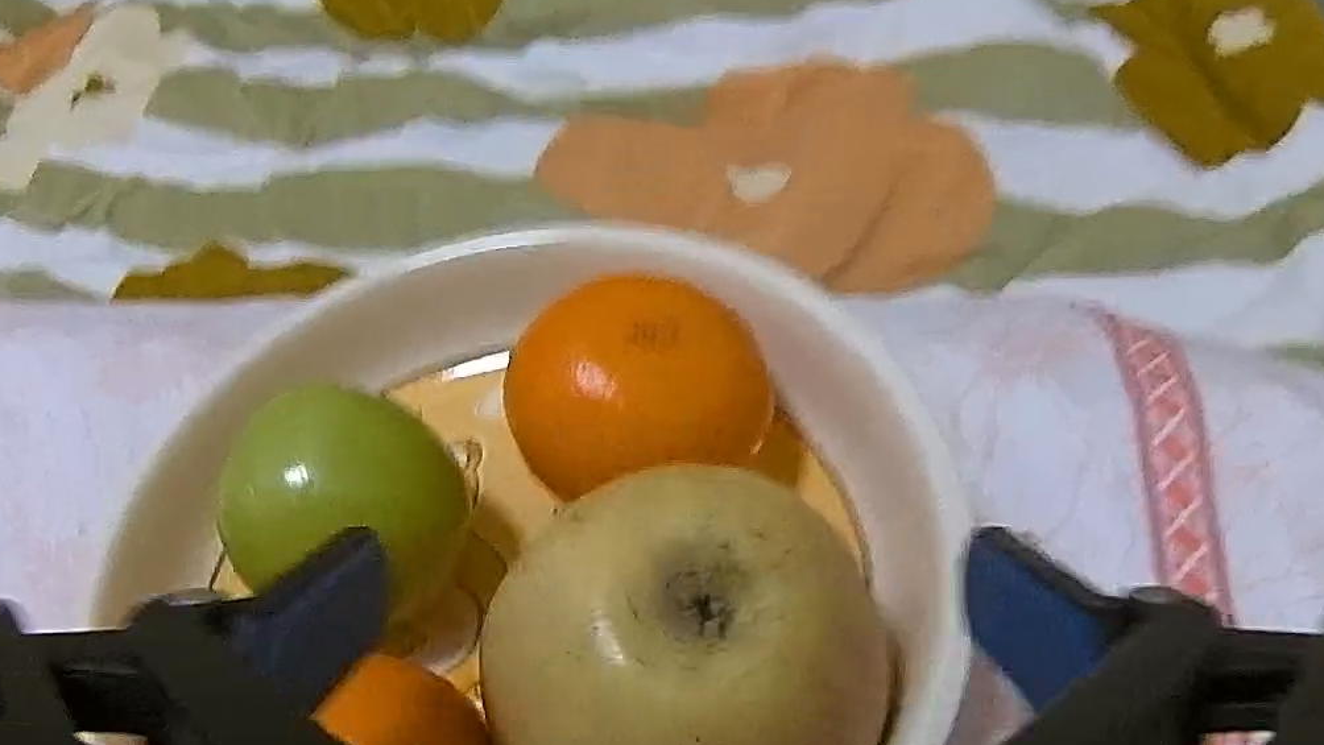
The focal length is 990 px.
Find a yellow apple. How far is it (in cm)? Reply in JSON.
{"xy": [687, 641], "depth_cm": 14.1}
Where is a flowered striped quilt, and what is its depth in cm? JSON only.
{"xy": [935, 46], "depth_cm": 62.5}
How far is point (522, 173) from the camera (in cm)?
62.5
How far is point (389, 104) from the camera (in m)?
0.730
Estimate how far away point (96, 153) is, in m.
0.772
